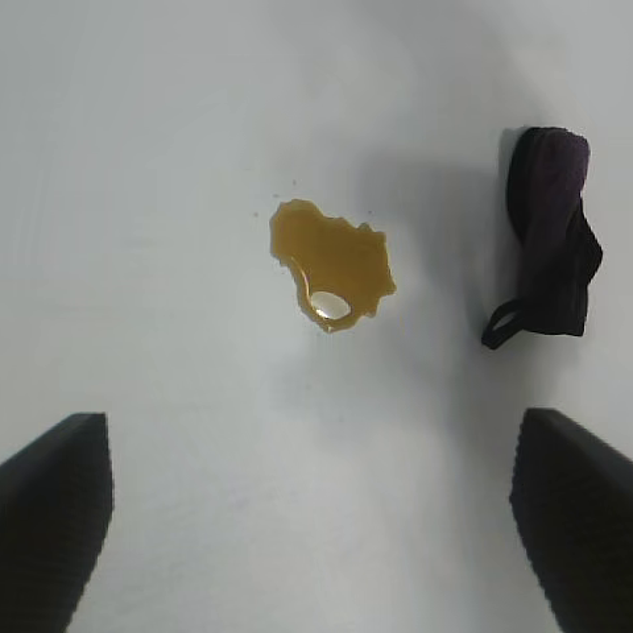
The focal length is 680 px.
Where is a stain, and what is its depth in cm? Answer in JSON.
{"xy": [336, 260], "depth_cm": 32.5}
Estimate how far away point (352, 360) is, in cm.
33.4
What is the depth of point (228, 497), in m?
0.305
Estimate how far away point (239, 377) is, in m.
0.305
